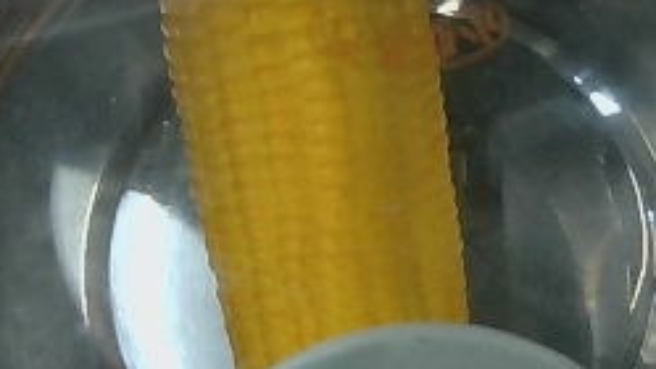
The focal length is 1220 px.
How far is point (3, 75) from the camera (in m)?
0.214
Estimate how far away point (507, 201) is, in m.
0.280
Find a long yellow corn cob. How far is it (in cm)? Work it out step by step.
Pixel: (306, 72)
Edge pixels: (191, 162), (441, 112)
Apparent span = √((441 − 191)² + (162 − 112)²) = 255 px
Physical span ≈ 4.9 cm
Distance from the camera = focal length × physical span ÷ apparent span = 1220 × 4.9 ÷ 255 = 23.4 cm
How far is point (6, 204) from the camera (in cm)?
23.6
